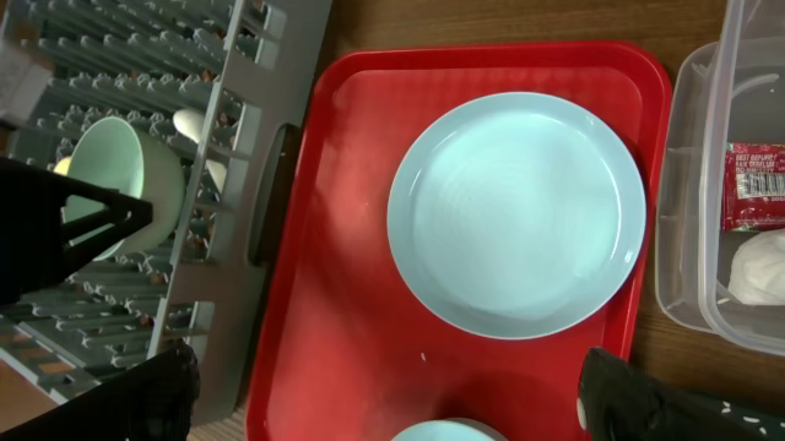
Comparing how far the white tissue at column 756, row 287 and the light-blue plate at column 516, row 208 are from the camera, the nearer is the white tissue.
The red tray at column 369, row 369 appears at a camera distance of 13.5 inches.
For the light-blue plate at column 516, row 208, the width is 7.3 inches.
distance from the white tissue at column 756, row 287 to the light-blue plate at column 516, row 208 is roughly 5.7 inches
